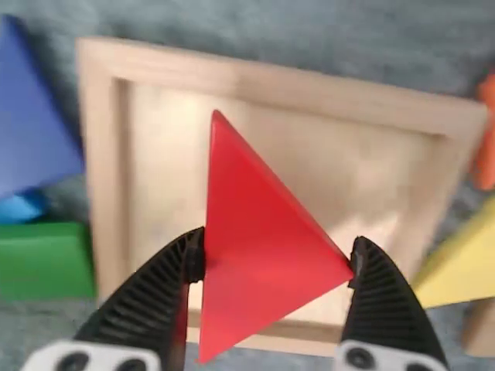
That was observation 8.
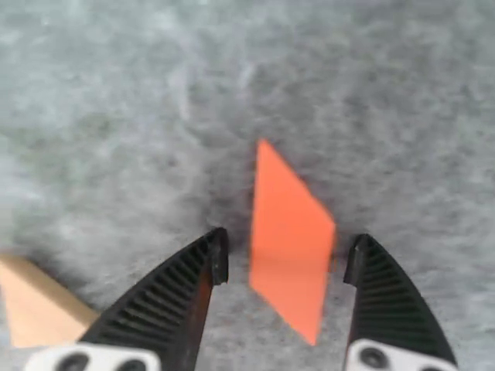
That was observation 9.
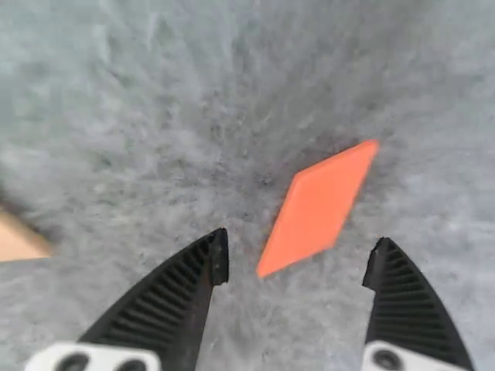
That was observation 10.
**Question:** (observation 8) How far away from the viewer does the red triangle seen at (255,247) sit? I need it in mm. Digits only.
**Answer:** 112

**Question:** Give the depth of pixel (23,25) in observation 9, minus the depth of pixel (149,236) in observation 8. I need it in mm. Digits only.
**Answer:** -44

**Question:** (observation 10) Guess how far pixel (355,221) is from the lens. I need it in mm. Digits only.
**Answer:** 163

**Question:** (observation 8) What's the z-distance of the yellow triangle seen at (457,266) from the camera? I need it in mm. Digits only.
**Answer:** 141

